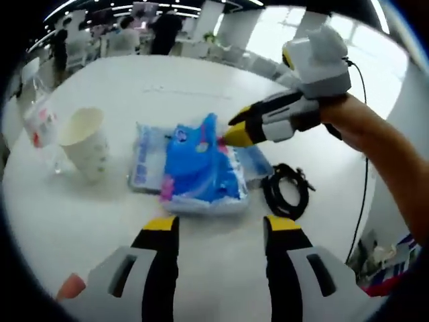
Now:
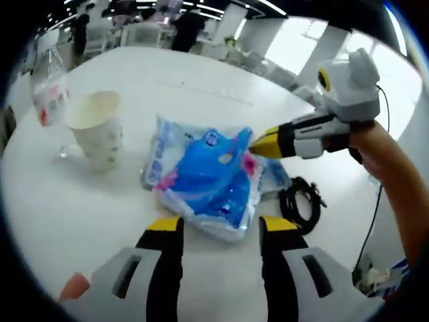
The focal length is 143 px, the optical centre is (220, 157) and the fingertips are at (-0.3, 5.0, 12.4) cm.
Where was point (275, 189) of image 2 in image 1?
[257, 178]
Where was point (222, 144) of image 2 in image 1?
[191, 137]
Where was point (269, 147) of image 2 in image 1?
[239, 136]
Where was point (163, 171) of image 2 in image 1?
[148, 173]
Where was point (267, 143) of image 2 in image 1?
[235, 132]
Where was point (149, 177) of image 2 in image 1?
[135, 180]
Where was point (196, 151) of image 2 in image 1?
[173, 149]
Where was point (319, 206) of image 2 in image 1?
[307, 190]
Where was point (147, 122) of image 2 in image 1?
[129, 130]
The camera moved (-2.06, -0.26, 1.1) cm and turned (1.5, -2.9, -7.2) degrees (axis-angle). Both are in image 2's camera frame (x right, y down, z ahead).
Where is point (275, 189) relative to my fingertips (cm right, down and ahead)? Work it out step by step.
Match in image 1: (257, 178)
Lens distortion: too large to triangulate
Estimated depth ~ 19.7 cm
Right of the camera ~ 8.2 cm
Down from the camera ~ 4.8 cm
Offset = (right, down, depth) - fingertips = (8.2, 4.8, 19.7) - (-0.3, 5.0, 12.4) = (8.5, -0.2, 7.3) cm
Between the fingers? no
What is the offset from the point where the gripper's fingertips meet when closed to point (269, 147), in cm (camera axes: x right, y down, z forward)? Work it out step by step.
Match in image 1: (239, 136)
Lens distortion: too large to triangulate
Estimated depth ~ 16.3 cm
Right of the camera ~ 5.9 cm
Down from the camera ~ -1.1 cm
Offset = (right, down, depth) - fingertips = (5.9, -1.1, 16.3) - (-0.3, 5.0, 12.4) = (6.2, -6.1, 3.9) cm
Between the fingers? no
